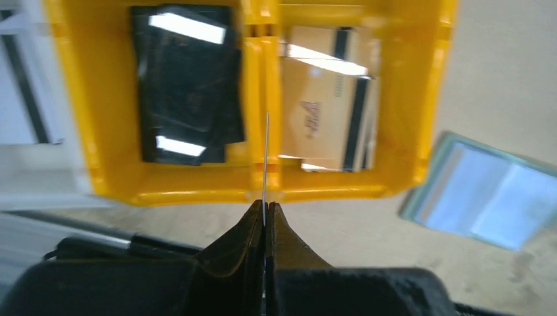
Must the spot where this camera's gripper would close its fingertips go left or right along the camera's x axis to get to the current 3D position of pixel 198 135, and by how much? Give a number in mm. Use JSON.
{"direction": "left", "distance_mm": 65}

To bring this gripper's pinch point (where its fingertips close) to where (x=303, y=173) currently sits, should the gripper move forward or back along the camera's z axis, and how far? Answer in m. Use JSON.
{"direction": "forward", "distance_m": 0.113}

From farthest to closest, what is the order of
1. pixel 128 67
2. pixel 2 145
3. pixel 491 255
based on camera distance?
1. pixel 491 255
2. pixel 2 145
3. pixel 128 67

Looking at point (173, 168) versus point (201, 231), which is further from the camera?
point (201, 231)

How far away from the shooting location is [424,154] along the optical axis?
0.205 m

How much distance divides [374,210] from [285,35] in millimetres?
204

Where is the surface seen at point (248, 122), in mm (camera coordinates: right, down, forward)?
(-23, -26, 189)

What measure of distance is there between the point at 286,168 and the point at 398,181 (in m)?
0.098

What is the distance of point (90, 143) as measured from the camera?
0.185 metres

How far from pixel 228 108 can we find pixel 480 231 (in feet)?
1.024

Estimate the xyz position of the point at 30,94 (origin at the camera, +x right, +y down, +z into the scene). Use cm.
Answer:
(-20.2, -5.3, 22.4)

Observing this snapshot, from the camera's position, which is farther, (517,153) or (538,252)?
(538,252)

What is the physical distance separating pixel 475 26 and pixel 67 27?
312 millimetres

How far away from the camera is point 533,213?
12.28 inches

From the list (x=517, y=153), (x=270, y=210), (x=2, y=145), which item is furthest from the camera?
(x=517, y=153)

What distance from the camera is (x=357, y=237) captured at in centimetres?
32.5

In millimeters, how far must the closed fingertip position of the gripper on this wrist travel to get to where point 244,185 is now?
103

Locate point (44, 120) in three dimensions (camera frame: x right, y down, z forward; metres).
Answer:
(-0.199, -0.033, 0.232)

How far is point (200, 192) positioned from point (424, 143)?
18.2 centimetres

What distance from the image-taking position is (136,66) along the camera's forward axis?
8.70 inches

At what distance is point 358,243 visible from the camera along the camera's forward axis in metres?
0.329

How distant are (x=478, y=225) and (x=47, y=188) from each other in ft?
1.431

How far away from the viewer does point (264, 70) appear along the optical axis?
0.176 meters

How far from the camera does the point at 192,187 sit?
244mm

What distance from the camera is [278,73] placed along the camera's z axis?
0.176 metres

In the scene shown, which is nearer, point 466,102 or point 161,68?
point 161,68

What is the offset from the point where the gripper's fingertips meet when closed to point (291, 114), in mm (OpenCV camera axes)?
(15, -63, 94)
